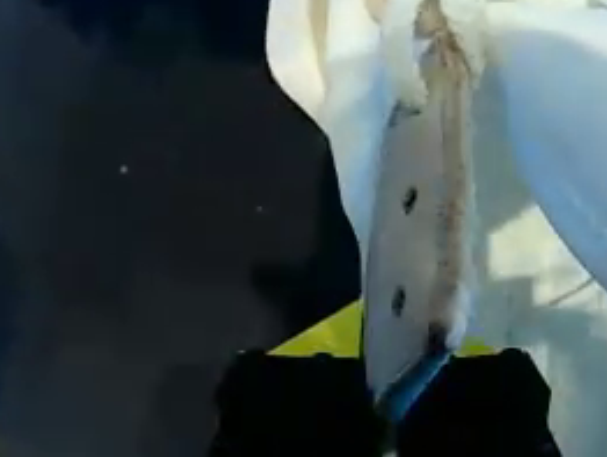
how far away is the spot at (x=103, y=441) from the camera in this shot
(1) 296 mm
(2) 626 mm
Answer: (1)
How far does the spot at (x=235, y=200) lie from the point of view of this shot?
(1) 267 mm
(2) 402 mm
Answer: (1)
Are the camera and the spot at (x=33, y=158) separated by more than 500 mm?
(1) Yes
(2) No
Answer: (2)
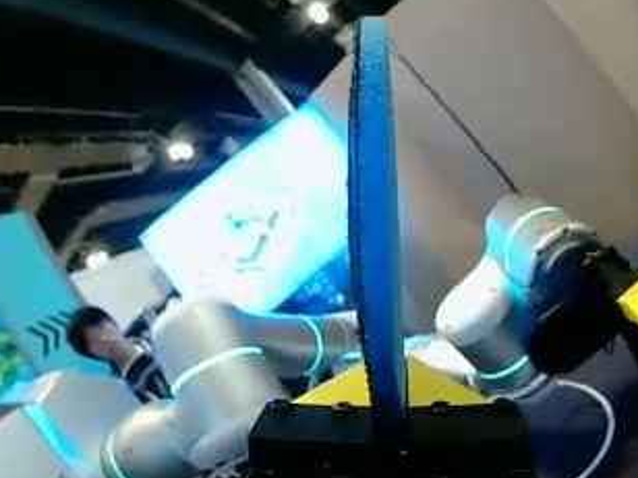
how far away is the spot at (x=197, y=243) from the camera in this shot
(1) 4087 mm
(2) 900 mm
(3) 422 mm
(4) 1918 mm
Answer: (4)
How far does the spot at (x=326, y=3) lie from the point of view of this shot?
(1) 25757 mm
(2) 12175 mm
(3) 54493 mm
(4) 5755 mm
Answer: (4)
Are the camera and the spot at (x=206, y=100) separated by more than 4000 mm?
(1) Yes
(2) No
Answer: (1)
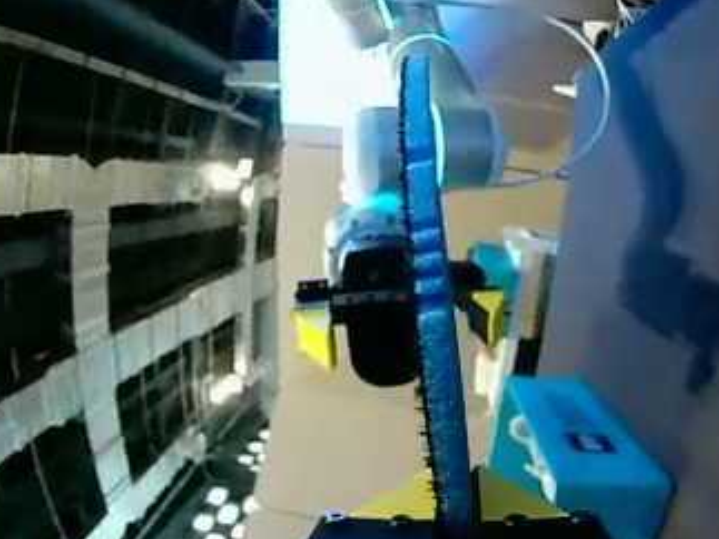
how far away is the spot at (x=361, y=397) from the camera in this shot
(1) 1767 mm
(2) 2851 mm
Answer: (2)
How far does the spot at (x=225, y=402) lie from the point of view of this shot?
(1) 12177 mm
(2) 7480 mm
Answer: (2)
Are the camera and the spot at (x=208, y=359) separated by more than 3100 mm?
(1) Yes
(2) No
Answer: (1)
